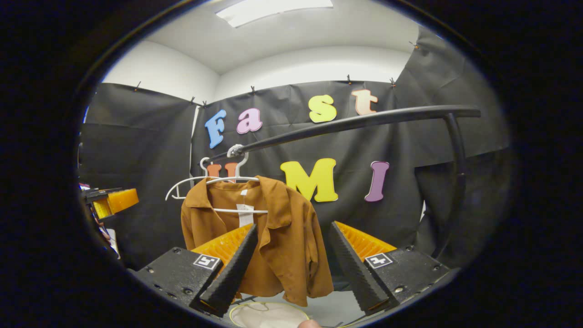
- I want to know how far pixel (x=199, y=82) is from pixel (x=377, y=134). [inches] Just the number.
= 85.4
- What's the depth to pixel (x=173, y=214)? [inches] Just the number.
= 28.8
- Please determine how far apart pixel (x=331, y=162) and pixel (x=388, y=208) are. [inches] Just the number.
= 21.6
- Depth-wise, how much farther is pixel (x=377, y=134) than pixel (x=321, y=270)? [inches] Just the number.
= 20.5
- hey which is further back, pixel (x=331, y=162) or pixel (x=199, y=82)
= pixel (x=199, y=82)
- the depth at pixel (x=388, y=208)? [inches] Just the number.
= 31.6
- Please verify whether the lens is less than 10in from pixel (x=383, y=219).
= No
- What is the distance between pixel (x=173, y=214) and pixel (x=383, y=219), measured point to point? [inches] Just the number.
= 58.3
